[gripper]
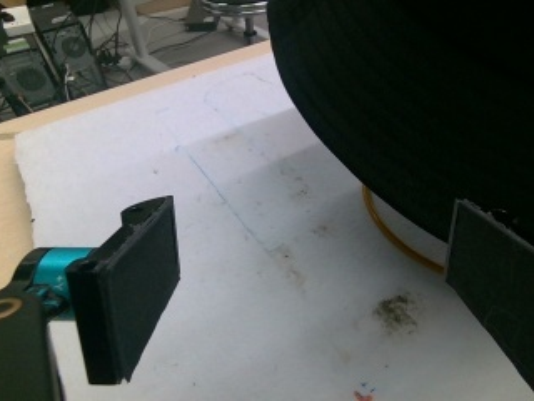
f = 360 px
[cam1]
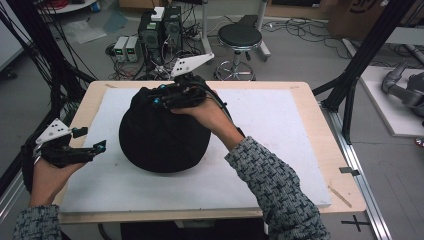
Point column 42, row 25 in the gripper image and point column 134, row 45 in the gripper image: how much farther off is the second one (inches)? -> Estimated 13.9 inches.
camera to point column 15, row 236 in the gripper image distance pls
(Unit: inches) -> Approximately 11.2 inches.
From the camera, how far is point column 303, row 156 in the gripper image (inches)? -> Roughly 12.6 inches.
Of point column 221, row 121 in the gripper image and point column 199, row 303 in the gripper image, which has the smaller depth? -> Point column 199, row 303 in the gripper image.
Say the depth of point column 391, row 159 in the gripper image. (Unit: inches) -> That's 6.7 inches.
